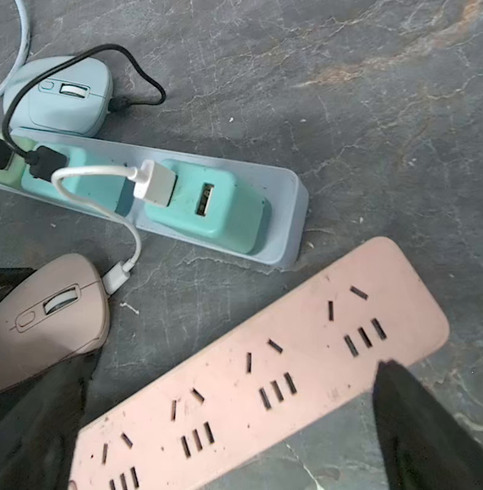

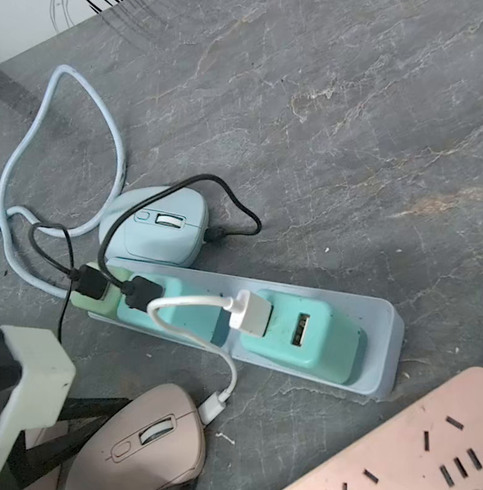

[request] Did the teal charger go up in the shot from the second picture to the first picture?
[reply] yes
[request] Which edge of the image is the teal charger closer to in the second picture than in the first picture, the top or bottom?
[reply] bottom
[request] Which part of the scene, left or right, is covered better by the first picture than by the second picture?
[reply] right
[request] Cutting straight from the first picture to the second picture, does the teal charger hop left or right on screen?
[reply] right
